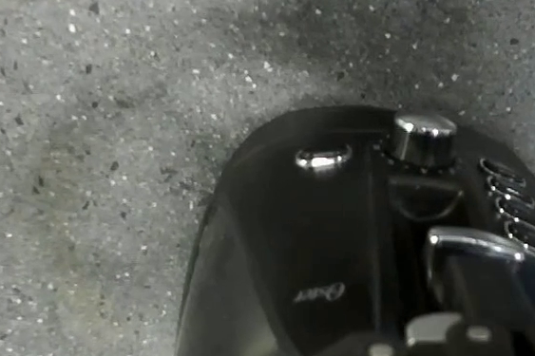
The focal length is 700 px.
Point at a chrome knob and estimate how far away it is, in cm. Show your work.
Position in the image: (421, 137)
Opposite edges: (389, 137), (453, 143)
Span in pixels = √((453 − 389)² + (143 − 137)²) = 64 px
Actual span ≈ 2.2 cm
Depth = focal length × actual span / span in pixels = 700 × 2.2 / 64 = 24.1 cm
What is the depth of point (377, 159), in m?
0.242
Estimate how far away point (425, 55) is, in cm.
30.0
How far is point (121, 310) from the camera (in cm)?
35.0
